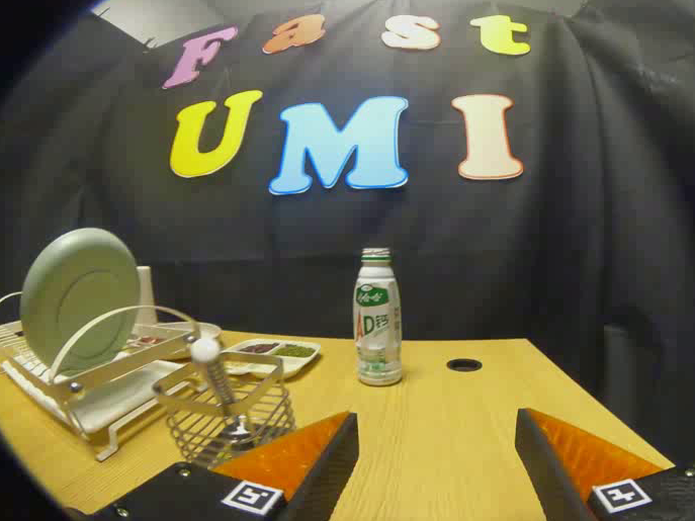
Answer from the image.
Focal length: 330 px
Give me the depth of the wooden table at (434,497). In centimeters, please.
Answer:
Approximately 16.4cm
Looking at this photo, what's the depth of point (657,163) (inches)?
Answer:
Approximately 18.7in
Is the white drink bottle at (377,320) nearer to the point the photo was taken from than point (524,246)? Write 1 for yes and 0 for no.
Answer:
1
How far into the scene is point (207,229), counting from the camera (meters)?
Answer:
Approximately 0.843m
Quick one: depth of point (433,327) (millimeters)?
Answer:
Approximately 721mm
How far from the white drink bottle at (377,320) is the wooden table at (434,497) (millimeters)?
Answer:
Approximately 256mm
